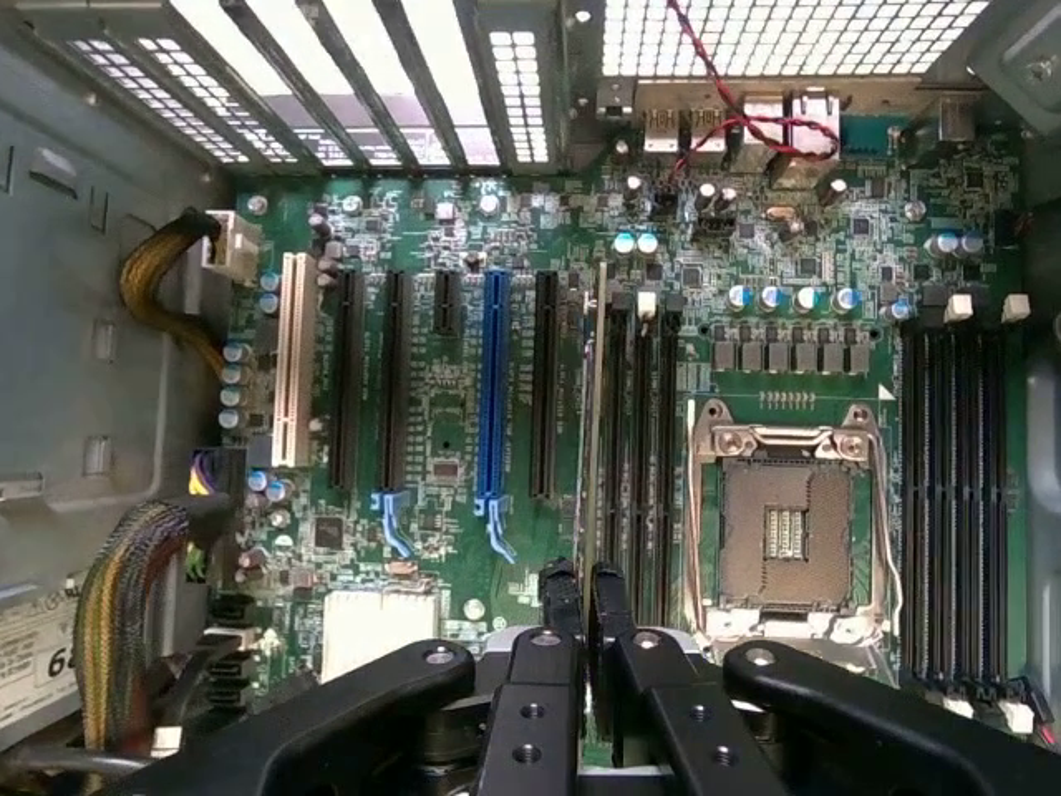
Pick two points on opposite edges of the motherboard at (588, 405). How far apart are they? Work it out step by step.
True size ≈ 31.5 cm
Edges: (222, 403), (1021, 409)
Size in the image = √((1021 − 222)² + (409 − 403)²) = 799 px
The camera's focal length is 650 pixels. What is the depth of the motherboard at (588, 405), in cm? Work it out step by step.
Depth = focal length × true size / size in the image = 650 × 31.5 / 799 = 25.6 cm
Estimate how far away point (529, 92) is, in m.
0.203
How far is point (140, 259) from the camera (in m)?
0.207
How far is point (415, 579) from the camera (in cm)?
26.4
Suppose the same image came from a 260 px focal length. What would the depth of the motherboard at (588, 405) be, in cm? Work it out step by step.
Depth = focal length × true size / size in the image = 260 × 31.5 / 799 = 10.3 cm
